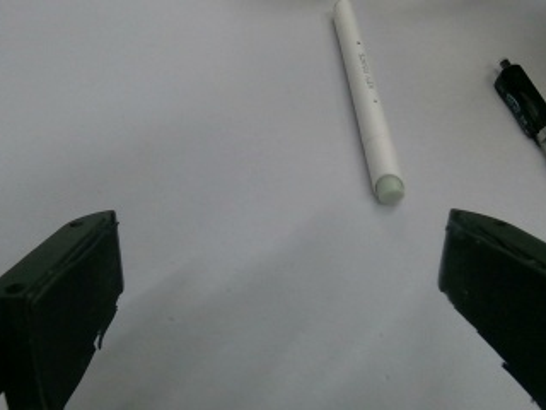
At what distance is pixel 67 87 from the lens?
0.545ft

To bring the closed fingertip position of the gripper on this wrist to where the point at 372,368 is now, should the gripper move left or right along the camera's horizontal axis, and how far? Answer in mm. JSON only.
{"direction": "right", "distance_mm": 33}

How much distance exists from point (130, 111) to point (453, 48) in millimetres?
206

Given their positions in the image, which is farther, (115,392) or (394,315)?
(394,315)

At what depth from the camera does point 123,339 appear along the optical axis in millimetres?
113

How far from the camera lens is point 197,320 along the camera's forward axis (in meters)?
0.121

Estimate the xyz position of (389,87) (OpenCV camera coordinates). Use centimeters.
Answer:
(6.4, -6.5, 21.1)

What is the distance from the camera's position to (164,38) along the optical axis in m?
0.199

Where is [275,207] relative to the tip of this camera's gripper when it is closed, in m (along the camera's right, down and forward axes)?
(0.001, -0.006, 0.038)

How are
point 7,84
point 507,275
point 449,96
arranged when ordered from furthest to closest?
point 449,96, point 7,84, point 507,275

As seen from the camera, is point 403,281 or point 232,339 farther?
point 403,281

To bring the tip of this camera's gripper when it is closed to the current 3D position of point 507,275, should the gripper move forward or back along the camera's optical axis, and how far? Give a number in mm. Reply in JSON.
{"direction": "back", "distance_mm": 39}

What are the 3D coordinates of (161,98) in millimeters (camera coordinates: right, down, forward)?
(-54, -51, 174)

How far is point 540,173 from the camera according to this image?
194 millimetres

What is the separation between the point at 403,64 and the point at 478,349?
16.3 cm

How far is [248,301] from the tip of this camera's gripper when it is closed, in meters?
0.031

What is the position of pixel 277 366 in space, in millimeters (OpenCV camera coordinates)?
(1, 51, 118)

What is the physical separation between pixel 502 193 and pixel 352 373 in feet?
0.381

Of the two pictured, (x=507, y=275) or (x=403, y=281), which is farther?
(x=403, y=281)

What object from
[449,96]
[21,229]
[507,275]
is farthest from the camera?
[449,96]

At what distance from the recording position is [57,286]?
6.1 centimetres

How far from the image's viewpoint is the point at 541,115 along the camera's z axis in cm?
20.5

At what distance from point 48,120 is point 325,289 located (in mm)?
136

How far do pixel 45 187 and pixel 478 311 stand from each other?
14.6cm

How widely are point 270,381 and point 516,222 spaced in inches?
5.14

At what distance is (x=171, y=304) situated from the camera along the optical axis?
0.400 ft

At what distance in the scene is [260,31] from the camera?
0.721ft
